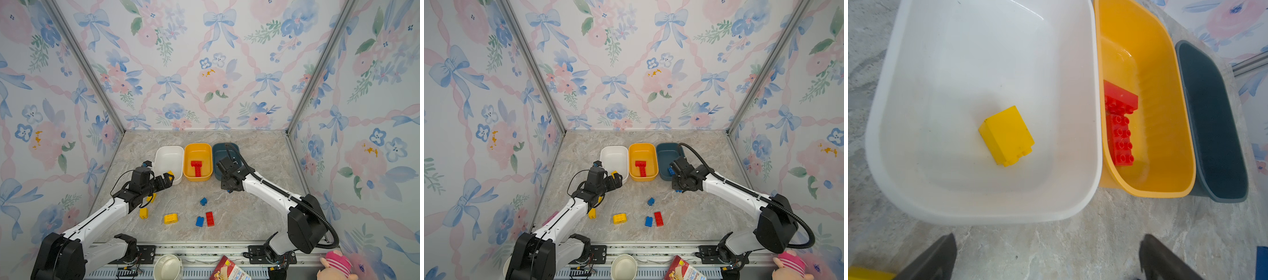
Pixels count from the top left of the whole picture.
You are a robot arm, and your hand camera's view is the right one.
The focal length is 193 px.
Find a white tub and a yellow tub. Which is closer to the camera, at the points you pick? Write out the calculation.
White tub: at (911, 61), depth ≈ 13.7 cm
Yellow tub: at (1163, 77), depth ≈ 30.1 cm
Compare the depths: 13.7 < 30.1
Answer: white tub
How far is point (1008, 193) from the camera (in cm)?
18.7
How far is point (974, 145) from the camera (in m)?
0.18
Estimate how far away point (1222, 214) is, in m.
0.39
